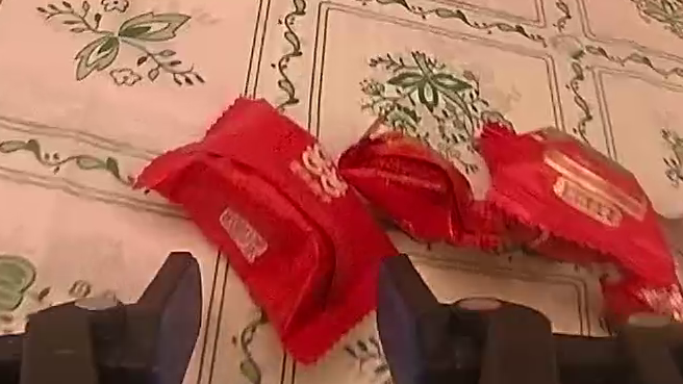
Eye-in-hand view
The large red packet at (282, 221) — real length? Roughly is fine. 6 cm
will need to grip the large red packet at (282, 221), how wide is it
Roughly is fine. 4 cm
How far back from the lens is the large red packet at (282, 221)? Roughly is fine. 17 cm
